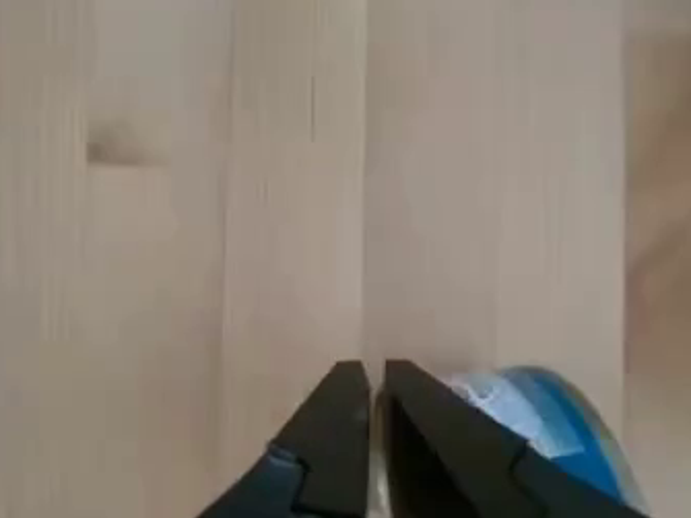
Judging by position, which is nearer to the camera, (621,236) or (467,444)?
(467,444)

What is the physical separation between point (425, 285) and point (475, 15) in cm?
9.7

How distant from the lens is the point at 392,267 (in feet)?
0.76

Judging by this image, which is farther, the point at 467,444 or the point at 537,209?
the point at 537,209

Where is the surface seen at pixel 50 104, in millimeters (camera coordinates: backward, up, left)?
(-222, 52, 100)

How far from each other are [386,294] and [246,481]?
6.54 inches

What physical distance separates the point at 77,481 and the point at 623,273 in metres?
0.20

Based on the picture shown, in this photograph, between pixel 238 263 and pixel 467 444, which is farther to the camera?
pixel 238 263

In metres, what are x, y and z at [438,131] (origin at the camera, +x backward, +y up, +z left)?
(-0.237, 0.044, -0.032)

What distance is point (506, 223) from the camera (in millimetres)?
237

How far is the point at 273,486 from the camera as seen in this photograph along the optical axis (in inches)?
2.56

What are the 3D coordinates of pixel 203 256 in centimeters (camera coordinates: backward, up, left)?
(-22.4, 0.1, 4.8)

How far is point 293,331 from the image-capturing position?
22.5 centimetres

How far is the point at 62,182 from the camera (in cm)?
22.0

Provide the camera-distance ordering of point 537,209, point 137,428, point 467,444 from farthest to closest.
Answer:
point 537,209
point 137,428
point 467,444

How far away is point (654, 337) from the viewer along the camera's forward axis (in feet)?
0.79

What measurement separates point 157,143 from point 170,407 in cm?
8.9

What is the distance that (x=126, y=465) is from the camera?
0.704 feet

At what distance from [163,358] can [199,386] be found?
1.5cm

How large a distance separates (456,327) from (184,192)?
103 mm

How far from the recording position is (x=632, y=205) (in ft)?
0.80

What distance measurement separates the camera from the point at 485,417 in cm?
8.3

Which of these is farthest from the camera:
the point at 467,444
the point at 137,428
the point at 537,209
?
the point at 537,209
